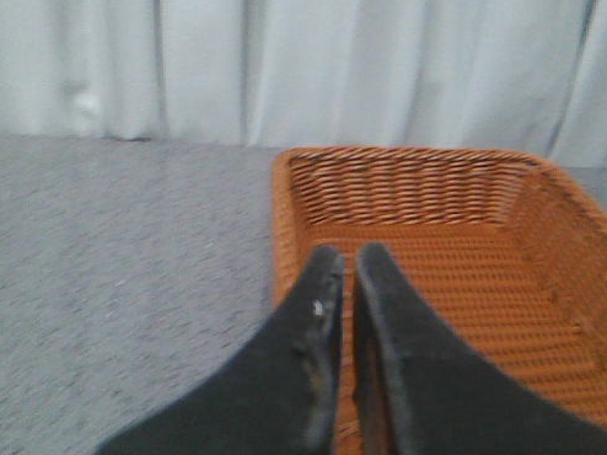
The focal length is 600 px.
- The brown basket at (469, 245), left of the hand or right of it?
- right
- Would a 680 millimetres advance of the TCP along its approach vector fall short of the brown basket at (469, 245)? Answer yes or no.
- no
